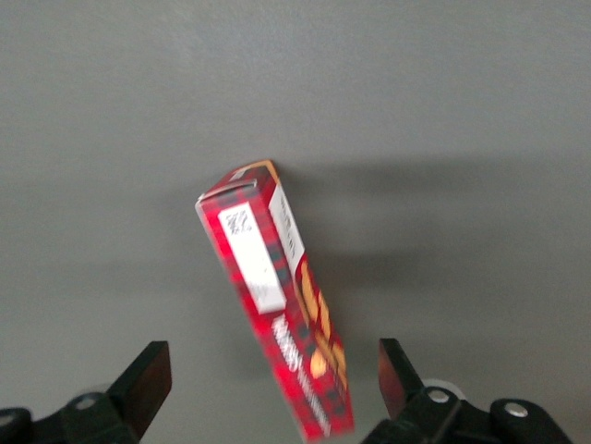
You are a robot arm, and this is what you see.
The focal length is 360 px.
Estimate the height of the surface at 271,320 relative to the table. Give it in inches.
4.2 inches
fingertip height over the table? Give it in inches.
7.0 inches
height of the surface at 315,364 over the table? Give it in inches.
4.0 inches
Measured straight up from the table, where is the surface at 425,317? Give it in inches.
0.0 inches
